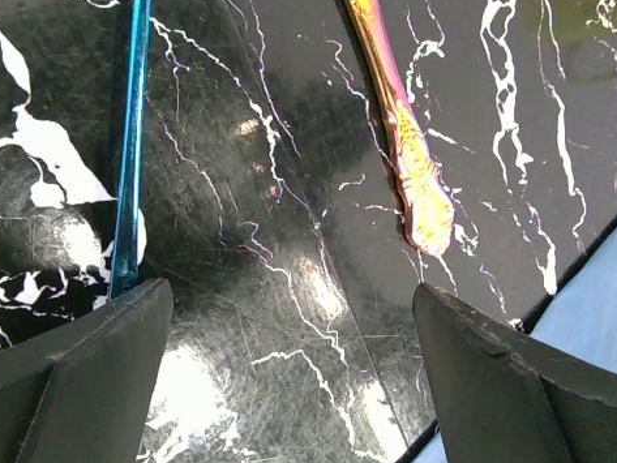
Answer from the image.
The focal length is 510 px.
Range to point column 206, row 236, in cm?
Estimated at 15.9 cm.

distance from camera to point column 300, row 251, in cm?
Close to 18.1 cm.

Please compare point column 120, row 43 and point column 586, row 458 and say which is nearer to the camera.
Point column 586, row 458 is nearer the lens.

